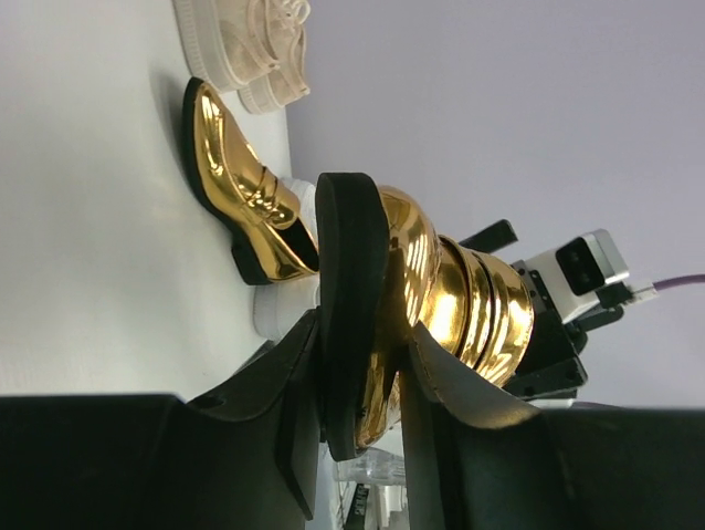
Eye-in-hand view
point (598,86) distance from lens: 70.5 cm
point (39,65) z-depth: 30.1 cm
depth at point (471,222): 79.6 cm
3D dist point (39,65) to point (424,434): 36.5 cm
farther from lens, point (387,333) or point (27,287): point (27,287)
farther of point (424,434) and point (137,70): point (137,70)
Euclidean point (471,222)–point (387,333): 72.4 cm
